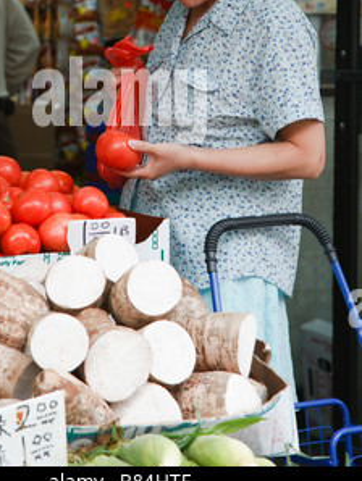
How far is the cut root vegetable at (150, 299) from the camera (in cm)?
211.9
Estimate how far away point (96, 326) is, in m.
2.078
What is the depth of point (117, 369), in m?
1.932
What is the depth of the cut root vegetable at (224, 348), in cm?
206.6
